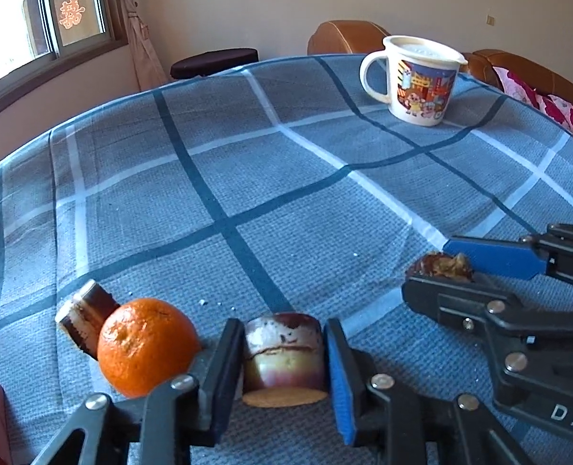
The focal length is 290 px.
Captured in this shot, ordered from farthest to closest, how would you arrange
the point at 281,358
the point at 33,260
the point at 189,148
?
the point at 189,148 → the point at 33,260 → the point at 281,358

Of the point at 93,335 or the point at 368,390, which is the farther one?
the point at 93,335

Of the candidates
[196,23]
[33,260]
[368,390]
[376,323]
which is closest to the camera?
[368,390]

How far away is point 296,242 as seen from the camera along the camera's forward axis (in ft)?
0.586

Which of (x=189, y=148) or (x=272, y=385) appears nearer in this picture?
(x=272, y=385)

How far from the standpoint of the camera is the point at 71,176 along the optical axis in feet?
0.729

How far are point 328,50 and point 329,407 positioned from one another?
60.17 inches

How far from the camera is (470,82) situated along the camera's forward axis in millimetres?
321

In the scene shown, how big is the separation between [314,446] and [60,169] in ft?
1.015

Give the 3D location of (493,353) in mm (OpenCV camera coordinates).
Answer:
(64, 35, 66)

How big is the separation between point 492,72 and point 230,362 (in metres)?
2.568

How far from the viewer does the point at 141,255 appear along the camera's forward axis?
173mm

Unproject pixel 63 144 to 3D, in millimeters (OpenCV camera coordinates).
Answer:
(-230, -97, 228)

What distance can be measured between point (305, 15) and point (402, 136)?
86.11 inches

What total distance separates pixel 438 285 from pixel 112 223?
0.709 ft

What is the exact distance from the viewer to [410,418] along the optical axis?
0.190 ft

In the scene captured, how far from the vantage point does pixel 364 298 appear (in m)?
0.147

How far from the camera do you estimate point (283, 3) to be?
171.9 cm

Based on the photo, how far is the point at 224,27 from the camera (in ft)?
6.048

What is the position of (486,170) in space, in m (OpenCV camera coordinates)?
(0.203, -0.067, 0.242)

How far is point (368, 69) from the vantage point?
0.314 meters

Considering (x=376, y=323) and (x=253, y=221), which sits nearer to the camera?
(x=376, y=323)

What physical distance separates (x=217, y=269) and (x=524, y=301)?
193 mm
